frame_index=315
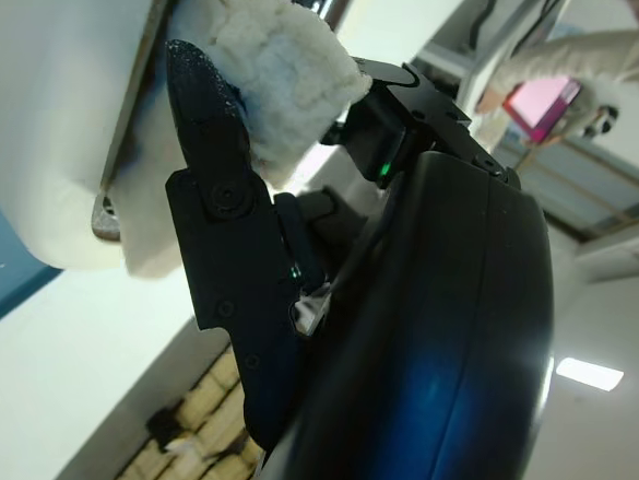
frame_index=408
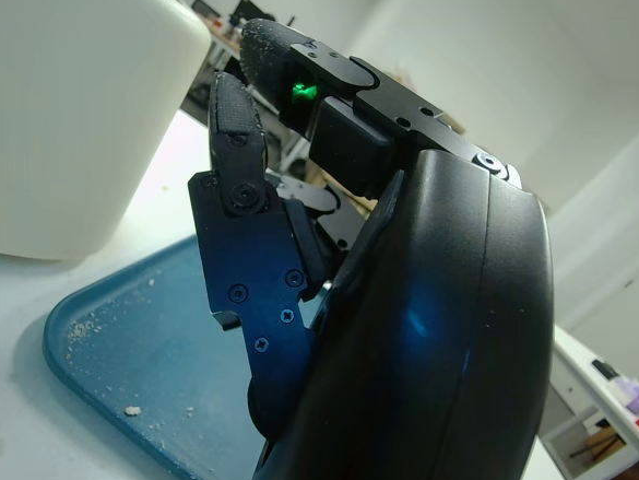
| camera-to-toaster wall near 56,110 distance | 12.7 centimeters. |
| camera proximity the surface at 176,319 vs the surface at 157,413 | The surface at 157,413. |
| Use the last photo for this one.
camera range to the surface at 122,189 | 16.5 centimeters. |
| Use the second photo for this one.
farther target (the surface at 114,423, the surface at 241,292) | The surface at 114,423. |
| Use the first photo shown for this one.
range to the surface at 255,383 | 6.9 centimeters. |
